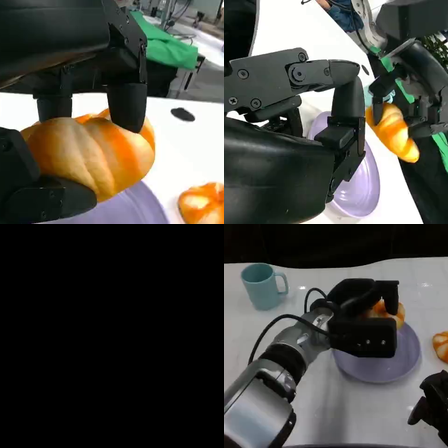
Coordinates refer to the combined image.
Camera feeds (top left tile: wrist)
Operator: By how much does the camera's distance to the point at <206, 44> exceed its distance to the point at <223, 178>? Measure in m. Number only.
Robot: 0.750
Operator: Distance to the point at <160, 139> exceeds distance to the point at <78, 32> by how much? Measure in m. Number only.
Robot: 0.340
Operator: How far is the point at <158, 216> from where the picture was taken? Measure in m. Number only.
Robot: 0.243
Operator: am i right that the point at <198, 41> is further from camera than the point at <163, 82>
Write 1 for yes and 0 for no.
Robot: 1
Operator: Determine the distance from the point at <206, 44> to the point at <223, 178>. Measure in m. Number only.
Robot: 0.919
